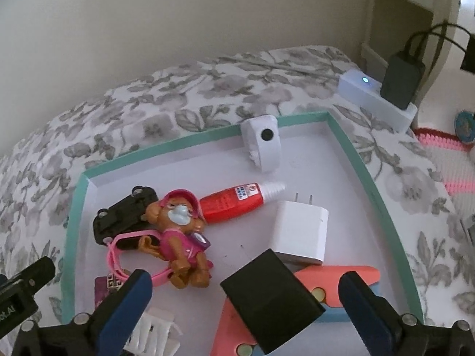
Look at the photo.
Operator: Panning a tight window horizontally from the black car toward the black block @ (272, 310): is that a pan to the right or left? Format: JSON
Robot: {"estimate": "right"}
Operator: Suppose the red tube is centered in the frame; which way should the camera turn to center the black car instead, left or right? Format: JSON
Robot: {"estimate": "left"}
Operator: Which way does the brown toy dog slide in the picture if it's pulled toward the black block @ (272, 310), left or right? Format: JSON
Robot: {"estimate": "right"}
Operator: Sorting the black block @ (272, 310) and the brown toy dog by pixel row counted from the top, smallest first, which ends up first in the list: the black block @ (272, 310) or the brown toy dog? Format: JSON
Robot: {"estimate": "the brown toy dog"}
